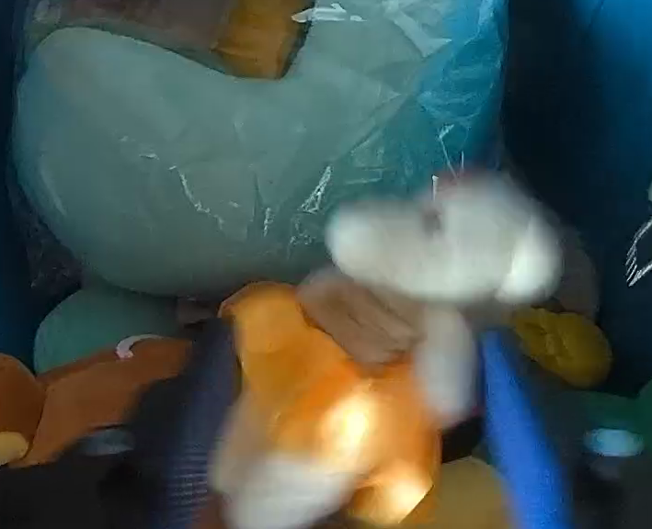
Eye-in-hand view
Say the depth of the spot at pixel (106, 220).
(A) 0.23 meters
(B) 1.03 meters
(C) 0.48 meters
(A) 0.23 meters
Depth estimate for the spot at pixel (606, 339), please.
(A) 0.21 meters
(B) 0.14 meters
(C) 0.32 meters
(C) 0.32 meters
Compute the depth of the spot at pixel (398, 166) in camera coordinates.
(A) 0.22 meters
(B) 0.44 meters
(A) 0.22 meters
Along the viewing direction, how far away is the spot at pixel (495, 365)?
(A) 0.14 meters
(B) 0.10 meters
(B) 0.10 meters
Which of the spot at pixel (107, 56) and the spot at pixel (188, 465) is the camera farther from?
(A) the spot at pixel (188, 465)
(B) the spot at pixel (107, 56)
(B) the spot at pixel (107, 56)
